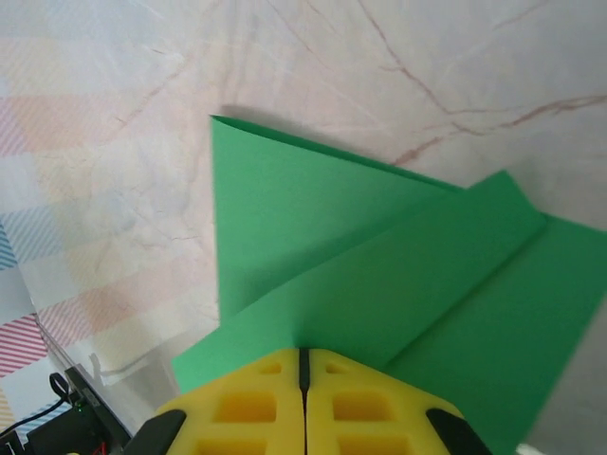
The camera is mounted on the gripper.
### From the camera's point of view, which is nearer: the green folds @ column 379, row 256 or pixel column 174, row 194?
the green folds @ column 379, row 256

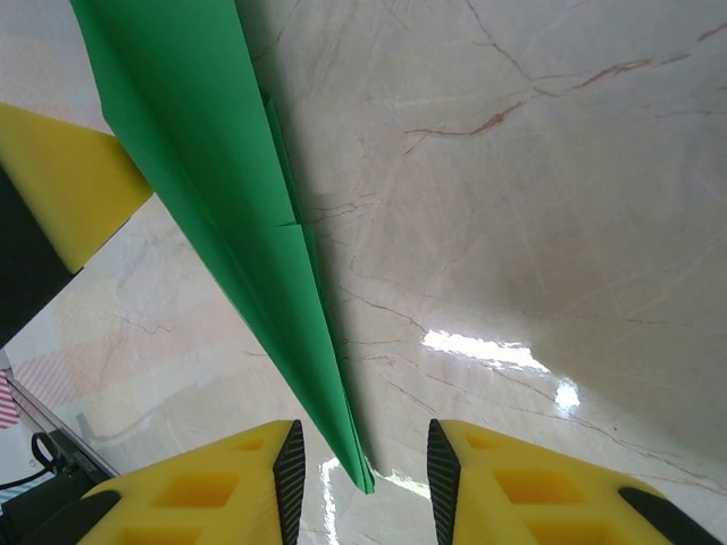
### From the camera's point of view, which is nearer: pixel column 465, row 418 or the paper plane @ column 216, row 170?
pixel column 465, row 418

